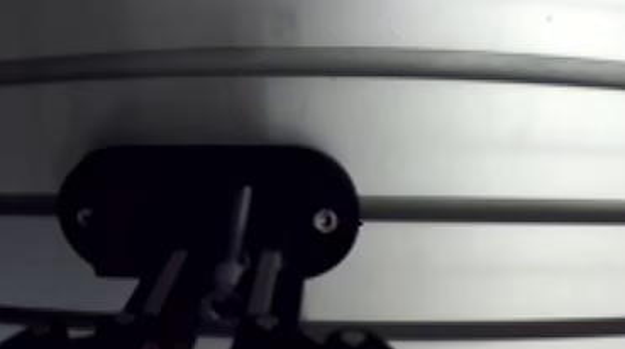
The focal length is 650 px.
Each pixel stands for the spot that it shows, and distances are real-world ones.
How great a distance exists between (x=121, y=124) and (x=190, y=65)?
0.102 ft

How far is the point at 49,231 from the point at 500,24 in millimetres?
174

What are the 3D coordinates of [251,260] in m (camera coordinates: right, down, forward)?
(-0.020, 0.028, 0.210)

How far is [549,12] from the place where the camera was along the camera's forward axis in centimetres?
19.1

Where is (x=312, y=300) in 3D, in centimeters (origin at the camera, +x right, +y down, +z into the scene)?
(0.0, 4.6, 23.3)

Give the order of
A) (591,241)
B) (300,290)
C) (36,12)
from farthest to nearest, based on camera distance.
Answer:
(591,241), (36,12), (300,290)

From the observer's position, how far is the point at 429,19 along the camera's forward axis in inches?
7.68

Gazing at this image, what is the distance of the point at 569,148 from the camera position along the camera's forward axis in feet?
0.681

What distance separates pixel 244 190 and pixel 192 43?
0.050m

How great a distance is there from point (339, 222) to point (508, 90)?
0.070 metres

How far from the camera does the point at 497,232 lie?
0.722ft

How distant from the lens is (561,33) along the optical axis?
0.634ft

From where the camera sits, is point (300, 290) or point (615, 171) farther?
point (615, 171)

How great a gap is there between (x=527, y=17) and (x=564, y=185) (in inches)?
2.36

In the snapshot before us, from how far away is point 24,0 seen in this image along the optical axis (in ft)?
0.650

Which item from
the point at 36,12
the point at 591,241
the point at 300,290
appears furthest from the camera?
the point at 591,241

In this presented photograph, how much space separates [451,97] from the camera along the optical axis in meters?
0.204

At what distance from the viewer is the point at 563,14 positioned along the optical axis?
192mm

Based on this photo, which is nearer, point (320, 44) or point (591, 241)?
point (320, 44)

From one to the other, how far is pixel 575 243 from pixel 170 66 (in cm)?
15.4

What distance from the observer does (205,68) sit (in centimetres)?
20.9

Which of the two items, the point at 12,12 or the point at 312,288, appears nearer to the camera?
the point at 12,12

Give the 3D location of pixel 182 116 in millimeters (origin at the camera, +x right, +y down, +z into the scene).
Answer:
(-43, -19, 211)
